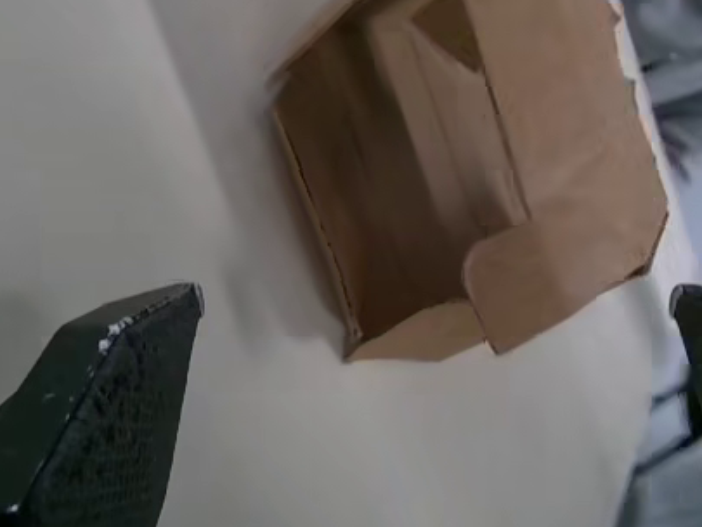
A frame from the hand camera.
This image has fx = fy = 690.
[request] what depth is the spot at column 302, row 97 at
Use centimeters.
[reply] Looks like 16.7 cm.
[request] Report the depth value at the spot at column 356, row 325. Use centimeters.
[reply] The depth is 16.3 cm.
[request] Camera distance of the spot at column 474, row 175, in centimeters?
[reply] Close to 16.7 cm.
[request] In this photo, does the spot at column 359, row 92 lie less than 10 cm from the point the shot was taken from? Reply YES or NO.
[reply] NO.
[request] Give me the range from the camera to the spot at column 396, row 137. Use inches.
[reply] Depth: 6.6 in.
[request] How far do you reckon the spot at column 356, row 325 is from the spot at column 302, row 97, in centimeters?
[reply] It's about 5.7 cm.
